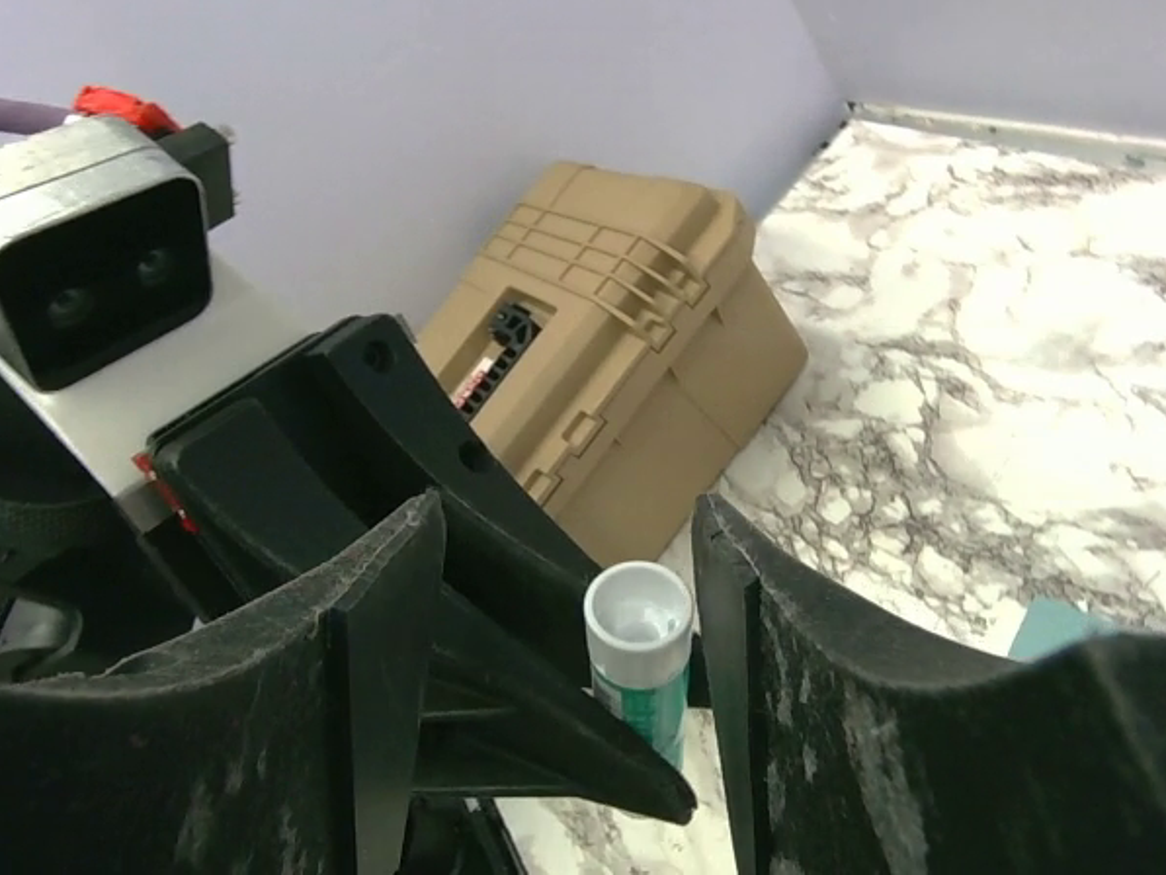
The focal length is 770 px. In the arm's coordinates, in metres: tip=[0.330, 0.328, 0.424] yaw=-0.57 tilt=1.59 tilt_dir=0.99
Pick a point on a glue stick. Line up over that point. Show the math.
Glue stick: pixel (639, 606)
Spot straight below the gripper: (1023, 871)
Gap right in the image ≈ 0.010 m, ignoring height (the point only appears left of the landing spot because of the viewpoint)
Gap up in the image ≈ -0.020 m, ignoring height (the point only appears above the landing spot because of the viewpoint)
Image right, in the arm's axes = (cos(yaw), sin(yaw)) = (cos(-0.57), sin(-0.57)) = (0.842, -0.540)
Image up, in the arm's axes = (-sin(yaw), cos(yaw)) = (0.540, 0.842)
Move = gap right * image right + gap up * image up = 0.010 * (0.842, -0.540) + (-0.020) * (0.540, 0.842) = (-0.002, -0.022) m
Goal = tip + move = (0.330, 0.328) + (-0.002, -0.022) = (0.328, 0.306) m
Distance to move = sqrt((-0.002)^2 + (-0.022)^2) = 0.022 m
Lined up before the move (within 0.02 m)? 0.022 >= 0.02, so no
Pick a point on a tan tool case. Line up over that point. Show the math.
Tan tool case: pixel (614, 346)
Spot straight below the gripper: (1023, 871)
Gap right in the image ≈ -0.119 m
Gap up in the image ≈ 0.298 m
Image right, in the arm's axes = (cos(yaw), sin(yaw)) = (cos(-0.57), sin(-0.57)) = (0.842, -0.540)
Image up, in the arm's axes = (-sin(yaw), cos(yaw)) = (0.540, 0.842)
Move = gap right * image right + gap up * image up = -0.119 * (0.842, -0.540) + 0.298 * (0.540, 0.842) = (0.061, 0.315) m
Goal = tip + move = (0.330, 0.328) + (0.061, 0.315) = (0.391, 0.643) m
Distance to move = sqrt(0.061^2 + 0.315^2) = 0.321 m
Lined up before the move (within 0.02 m)? 0.321 >= 0.02, so no
